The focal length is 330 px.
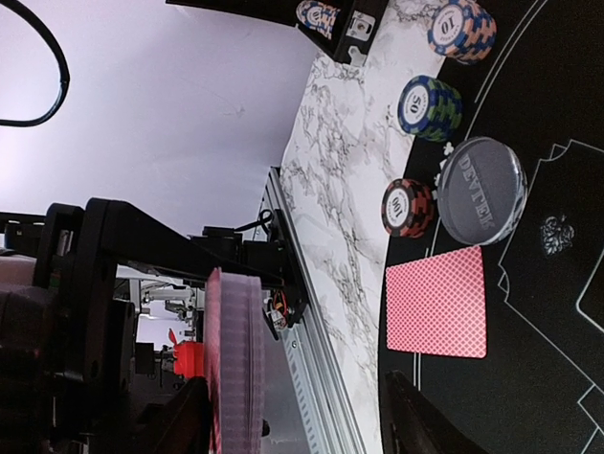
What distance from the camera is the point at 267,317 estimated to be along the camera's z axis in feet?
1.633

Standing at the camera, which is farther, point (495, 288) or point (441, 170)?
point (441, 170)

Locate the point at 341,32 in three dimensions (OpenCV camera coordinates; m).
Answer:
(0.040, -0.192, 0.287)

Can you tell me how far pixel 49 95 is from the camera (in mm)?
443

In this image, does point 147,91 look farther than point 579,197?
Yes

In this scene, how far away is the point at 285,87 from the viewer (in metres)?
0.542

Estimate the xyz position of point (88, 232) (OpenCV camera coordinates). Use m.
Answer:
(-0.079, 0.002, 0.104)

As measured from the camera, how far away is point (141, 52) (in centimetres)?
44.7

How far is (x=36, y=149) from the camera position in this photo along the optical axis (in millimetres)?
503

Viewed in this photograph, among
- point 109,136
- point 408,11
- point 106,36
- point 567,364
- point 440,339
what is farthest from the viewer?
point 109,136

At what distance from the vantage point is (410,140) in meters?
0.239

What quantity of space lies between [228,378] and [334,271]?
0.261 meters

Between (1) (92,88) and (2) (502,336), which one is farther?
(1) (92,88)

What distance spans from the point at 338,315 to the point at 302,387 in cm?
13.5

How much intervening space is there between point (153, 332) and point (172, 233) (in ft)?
12.074

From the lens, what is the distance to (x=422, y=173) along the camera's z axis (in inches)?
8.65

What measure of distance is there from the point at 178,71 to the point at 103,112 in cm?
16.1

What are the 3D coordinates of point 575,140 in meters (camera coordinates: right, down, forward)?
(0.125, -0.039, 0.112)

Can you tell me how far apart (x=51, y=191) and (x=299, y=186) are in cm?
54.8

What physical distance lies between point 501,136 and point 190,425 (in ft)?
0.626

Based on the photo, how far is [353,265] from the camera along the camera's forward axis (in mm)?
307

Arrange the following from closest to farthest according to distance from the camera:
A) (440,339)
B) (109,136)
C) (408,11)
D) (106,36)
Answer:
(440,339) → (408,11) → (106,36) → (109,136)

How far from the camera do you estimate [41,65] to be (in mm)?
404
